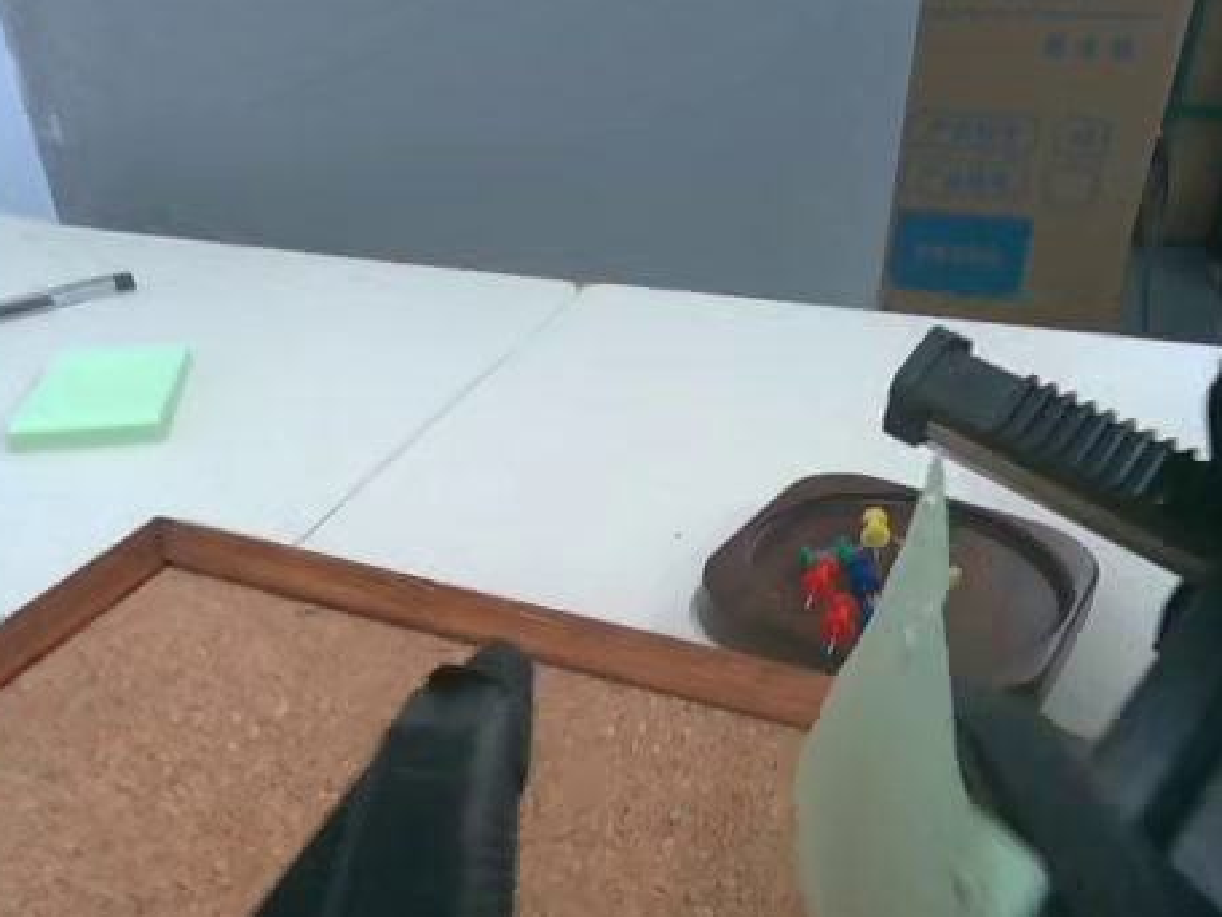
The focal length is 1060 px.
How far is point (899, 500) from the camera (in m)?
0.313
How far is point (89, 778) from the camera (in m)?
0.212
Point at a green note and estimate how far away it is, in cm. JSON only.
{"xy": [103, 395], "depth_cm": 39.5}
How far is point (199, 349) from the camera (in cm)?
44.5
